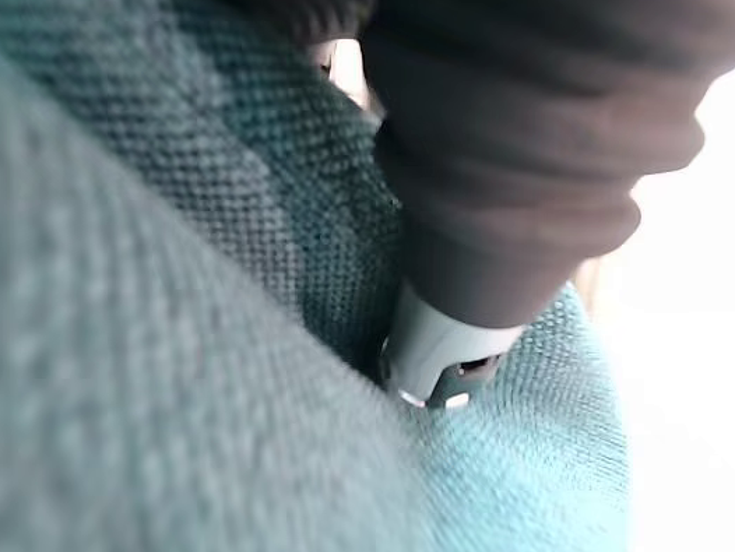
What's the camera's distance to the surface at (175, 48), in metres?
0.062 metres
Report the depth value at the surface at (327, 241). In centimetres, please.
8.0 centimetres
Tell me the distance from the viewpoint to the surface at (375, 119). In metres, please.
0.079 metres
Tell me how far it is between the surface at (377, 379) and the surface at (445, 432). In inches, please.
0.8 inches
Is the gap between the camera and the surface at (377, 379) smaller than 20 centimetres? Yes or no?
yes
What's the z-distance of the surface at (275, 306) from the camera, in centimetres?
7.4 centimetres
